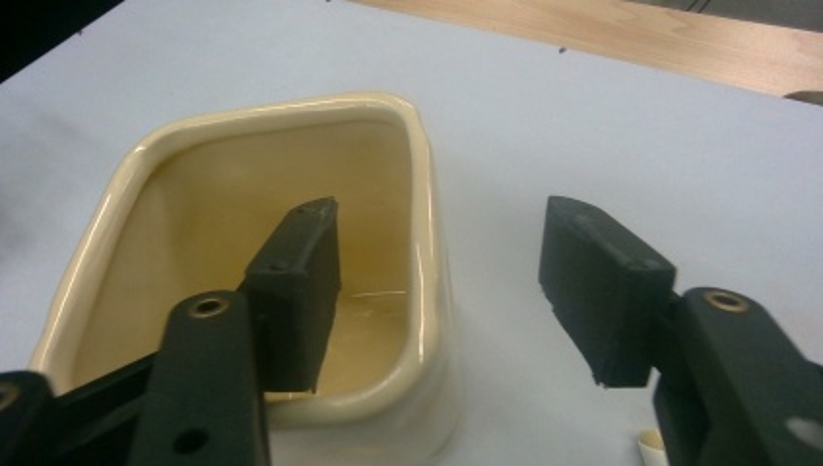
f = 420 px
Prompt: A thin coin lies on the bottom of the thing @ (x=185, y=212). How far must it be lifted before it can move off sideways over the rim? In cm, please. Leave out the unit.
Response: 10.9

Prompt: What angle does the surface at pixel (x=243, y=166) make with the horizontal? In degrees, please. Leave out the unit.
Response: 80

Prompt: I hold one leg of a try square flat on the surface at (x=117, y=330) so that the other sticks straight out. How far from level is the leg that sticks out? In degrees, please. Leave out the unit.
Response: 1

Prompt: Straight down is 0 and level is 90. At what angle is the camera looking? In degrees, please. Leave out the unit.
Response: 33

